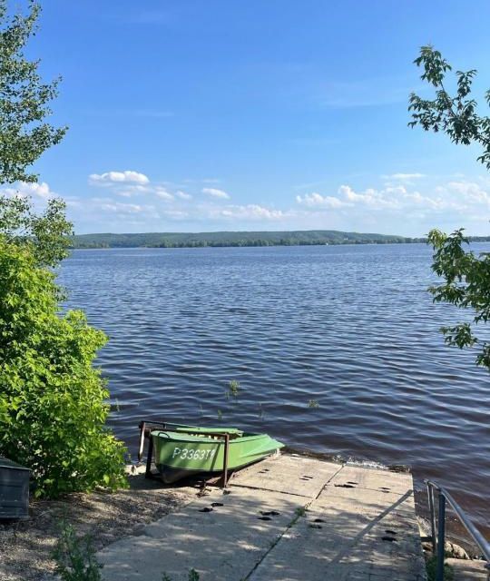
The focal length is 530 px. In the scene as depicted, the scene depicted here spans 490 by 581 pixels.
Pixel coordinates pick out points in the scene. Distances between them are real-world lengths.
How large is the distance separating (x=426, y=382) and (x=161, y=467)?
1328 centimetres

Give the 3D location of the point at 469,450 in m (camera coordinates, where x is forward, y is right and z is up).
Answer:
(14.39, 6.05, -4.32)

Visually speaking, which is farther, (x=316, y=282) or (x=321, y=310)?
(x=316, y=282)

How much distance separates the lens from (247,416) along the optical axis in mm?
16891

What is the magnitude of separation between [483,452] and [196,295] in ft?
127

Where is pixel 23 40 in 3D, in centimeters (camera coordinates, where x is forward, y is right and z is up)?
(1345, -559, 630)

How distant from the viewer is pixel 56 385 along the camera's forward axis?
8266 millimetres

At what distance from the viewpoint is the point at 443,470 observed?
1341cm

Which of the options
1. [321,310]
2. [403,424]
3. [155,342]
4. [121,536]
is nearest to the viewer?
[121,536]

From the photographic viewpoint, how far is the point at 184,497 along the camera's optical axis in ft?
31.0

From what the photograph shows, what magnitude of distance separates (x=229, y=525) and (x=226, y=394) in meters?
10.9

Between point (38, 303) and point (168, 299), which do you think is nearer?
point (38, 303)

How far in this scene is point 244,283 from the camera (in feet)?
214

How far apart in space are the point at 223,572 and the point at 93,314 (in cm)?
3252

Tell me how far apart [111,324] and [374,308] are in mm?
19365

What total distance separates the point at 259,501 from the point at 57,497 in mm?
3370

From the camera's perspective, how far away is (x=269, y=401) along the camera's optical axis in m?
18.2

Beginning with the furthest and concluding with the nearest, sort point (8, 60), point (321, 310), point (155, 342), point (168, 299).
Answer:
point (168, 299) → point (321, 310) → point (155, 342) → point (8, 60)

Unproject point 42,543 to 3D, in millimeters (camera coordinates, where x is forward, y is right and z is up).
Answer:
(6562, -2492, -3105)

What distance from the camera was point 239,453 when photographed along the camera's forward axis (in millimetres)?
11195

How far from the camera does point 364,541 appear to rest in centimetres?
780

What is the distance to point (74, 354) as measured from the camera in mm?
9172

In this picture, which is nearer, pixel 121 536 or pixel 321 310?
pixel 121 536
